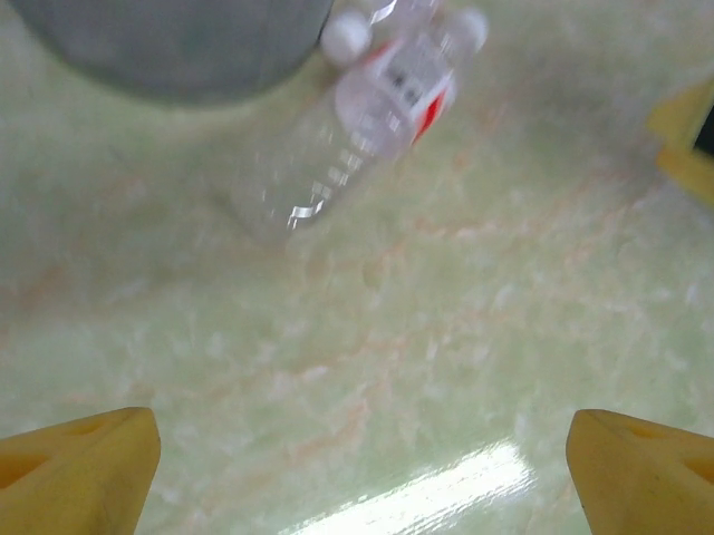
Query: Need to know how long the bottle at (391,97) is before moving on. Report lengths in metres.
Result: 0.230 m.
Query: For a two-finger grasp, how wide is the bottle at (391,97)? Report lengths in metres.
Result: 0.061 m.
